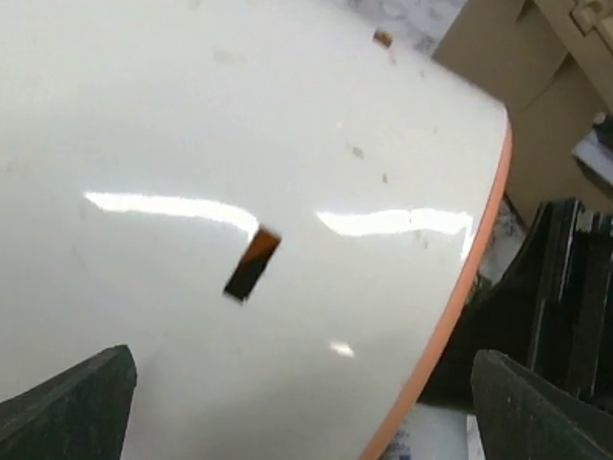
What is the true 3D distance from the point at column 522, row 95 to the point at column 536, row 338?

about 320 mm

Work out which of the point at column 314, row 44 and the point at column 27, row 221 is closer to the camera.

the point at column 27, row 221

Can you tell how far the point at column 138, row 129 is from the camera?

about 178 mm

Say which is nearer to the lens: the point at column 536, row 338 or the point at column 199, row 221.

the point at column 199, row 221

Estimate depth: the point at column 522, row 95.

about 515 mm

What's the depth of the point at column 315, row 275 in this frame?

about 178 mm

